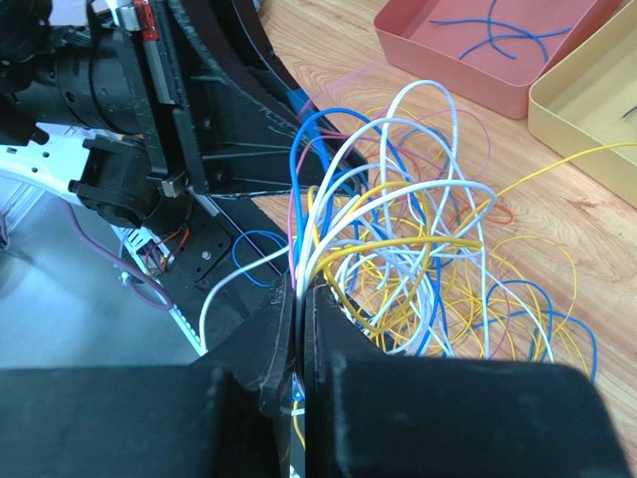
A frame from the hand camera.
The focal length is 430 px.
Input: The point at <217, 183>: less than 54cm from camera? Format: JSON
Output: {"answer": true}
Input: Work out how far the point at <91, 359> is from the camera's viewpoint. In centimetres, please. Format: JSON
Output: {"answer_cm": 53.8}
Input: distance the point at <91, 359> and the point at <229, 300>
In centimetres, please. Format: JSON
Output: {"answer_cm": 21.8}
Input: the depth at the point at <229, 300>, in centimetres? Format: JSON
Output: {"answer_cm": 48.6}
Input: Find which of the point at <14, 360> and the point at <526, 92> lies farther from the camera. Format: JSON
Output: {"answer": "point at <14, 360>"}
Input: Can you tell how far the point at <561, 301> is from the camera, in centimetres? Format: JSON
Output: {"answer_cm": 37.3}
